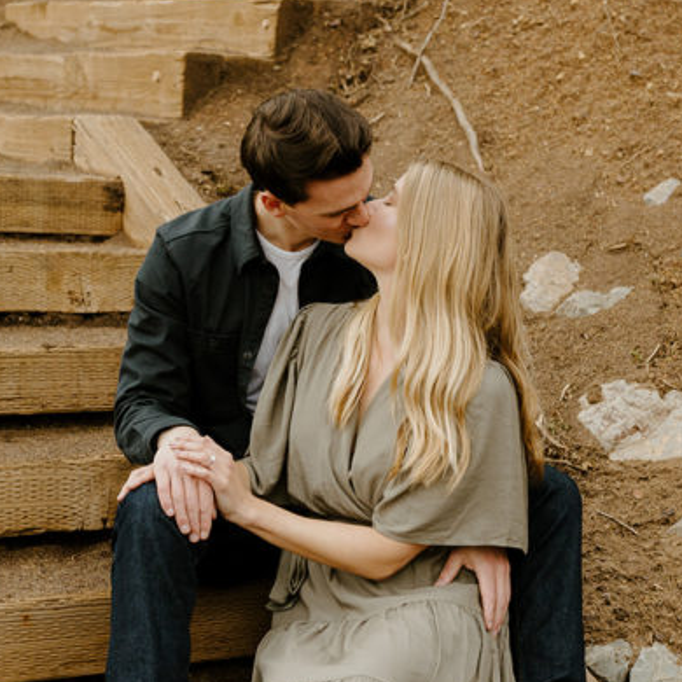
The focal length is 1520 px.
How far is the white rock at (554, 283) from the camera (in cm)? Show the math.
Edge pixels: (550, 251), (550, 314)
Actual size ≈ 17.2 cm
Size in the image = 314 - 251 = 63 px
Distance = focal length * actual size / size in the image = 1520 * 17.2 / 63 = 415.0 cm
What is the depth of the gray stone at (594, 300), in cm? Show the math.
Edge pixels: (557, 306), (628, 295)
Actual size ≈ 18.9 cm
Size in the image = sqrt((628 - 557)^2 + (306 - 295)^2) = 72 px
Distance = focal length * actual size / size in the image = 1520 * 18.9 / 72 = 399.0 cm
